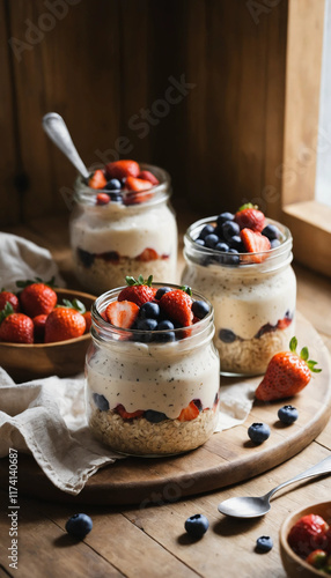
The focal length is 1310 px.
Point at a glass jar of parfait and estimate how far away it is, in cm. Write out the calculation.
Pixel: (153, 370)
Edge pixels: (153, 284), (153, 456)
Size in the image = 456 − 284 = 172 px
Actual size ≈ 10.7 cm
Depth = focal length × actual size ÷ size in the image = 1310 × 10.7 ÷ 172 = 81.5 cm
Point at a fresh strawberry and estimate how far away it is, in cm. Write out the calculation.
Pixel: (286, 373)
Edge pixels: (258, 399), (308, 353)
Size in the image = √((308 − 258)² + (399 − 353)²) = 68 px
Actual size ≈ 4.5 cm
Depth = focal length × actual size ÷ size in the image = 1310 × 4.5 ÷ 68 = 86.7 cm
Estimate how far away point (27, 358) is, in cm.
90.9
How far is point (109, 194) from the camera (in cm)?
101.4
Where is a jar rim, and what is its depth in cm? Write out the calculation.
Pixel: (141, 333)
Edge pixels: (92, 317), (213, 319)
Size in the image = √((213 − 92)² + (319 − 317)²) = 121 px
Actual size ≈ 7.6 cm
Depth = focal length × actual size ÷ size in the image = 1310 × 7.6 ÷ 121 = 82.3 cm
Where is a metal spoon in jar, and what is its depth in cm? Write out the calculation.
Pixel: (64, 140)
Edge pixels: (48, 113), (87, 178)
Size in the image = √((87 − 48)² + (178 − 113)²) = 76 px
Actual size ≈ 6.0 cm
Depth = focal length × actual size ÷ size in the image = 1310 × 6.0 ÷ 76 = 103.4 cm
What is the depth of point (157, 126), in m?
1.254
